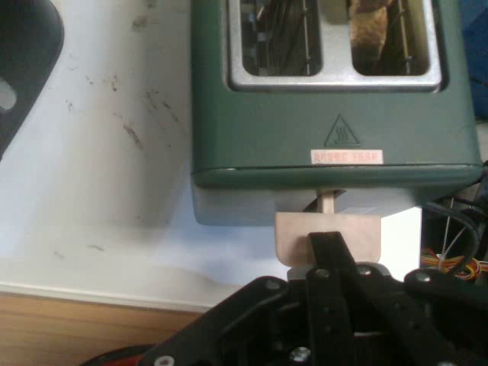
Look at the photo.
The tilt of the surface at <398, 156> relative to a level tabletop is 3°.
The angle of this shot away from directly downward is 13°.
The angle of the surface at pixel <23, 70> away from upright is 6°.
